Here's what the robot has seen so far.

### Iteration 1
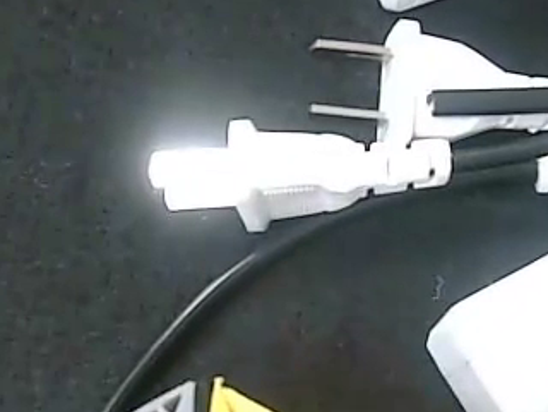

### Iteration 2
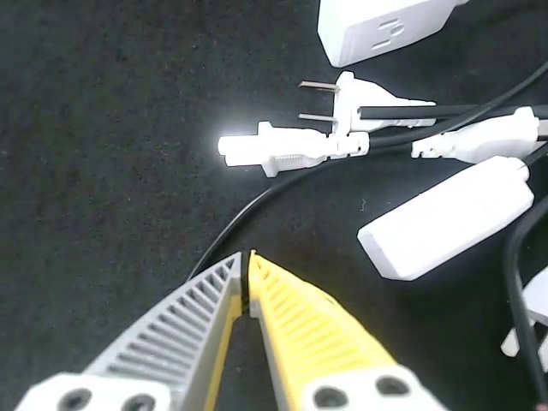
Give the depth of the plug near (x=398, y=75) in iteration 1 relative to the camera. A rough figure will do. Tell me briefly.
15cm, roughly.

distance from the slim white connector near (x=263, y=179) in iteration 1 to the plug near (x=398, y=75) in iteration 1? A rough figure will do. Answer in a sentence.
The distance is about 4cm.

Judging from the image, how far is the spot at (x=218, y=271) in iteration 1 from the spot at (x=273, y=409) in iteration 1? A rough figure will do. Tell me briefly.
Just about 3cm.

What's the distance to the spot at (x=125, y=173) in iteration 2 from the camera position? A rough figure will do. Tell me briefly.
Approximately 15cm.

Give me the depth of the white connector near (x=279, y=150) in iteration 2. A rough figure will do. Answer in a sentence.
It's 13cm away.

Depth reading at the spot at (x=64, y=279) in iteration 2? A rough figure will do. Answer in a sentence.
The depth is 15cm.

